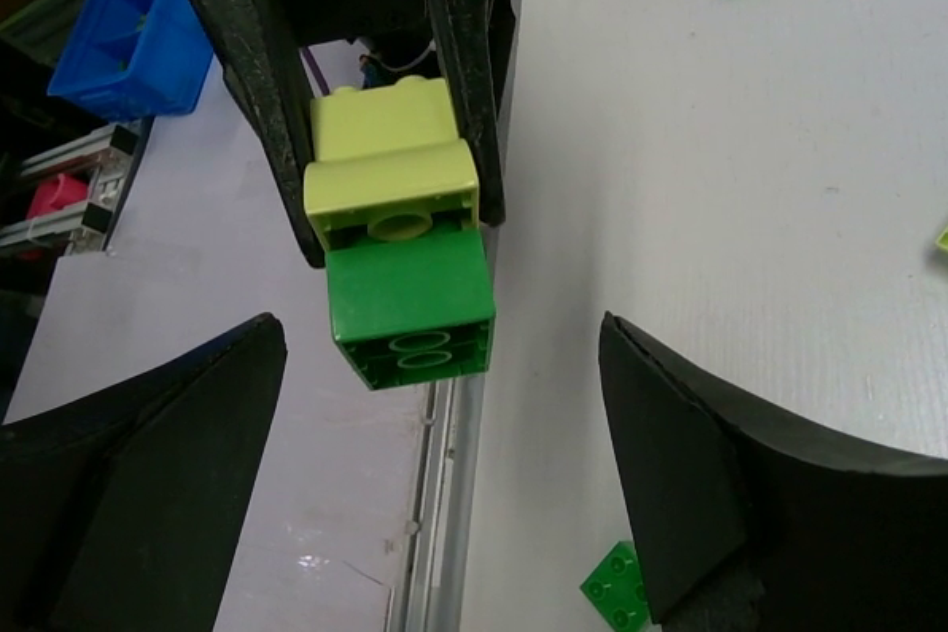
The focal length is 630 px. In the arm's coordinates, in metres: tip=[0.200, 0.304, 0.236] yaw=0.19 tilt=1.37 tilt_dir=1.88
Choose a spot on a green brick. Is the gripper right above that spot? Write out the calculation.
Green brick: at (412, 306)
Spot straight below the gripper: (441, 328)
Offset right in the image ~ 0.012 m, ignoring height (the point only appears left of the landing spot because of the viewpoint)
Offset up in the image ~ -0.006 m, ignoring height (the point only appears above the landing spot because of the viewpoint)
Image right, in the arm's axes = (cos(yaw), sin(yaw)) = (cos(0.19), sin(0.19)) = (0.982, 0.189)
Image up, in the arm's axes = (-sin(yaw), cos(yaw)) = (-0.189, 0.982)
Move = offset right * image right + offset up * image up = 0.012 * (0.982, 0.189) + (-0.006) * (-0.189, 0.982) = (0.013, -0.004) m
New position = tip + move = (0.200, 0.304) + (0.013, -0.004) = (0.213, 0.300) m
Distance to move = sqrt(0.013**2 + (-0.004)**2) = 0.014 m
Lined up (within 0.02 m)? 0.014 < 0.02, so yes
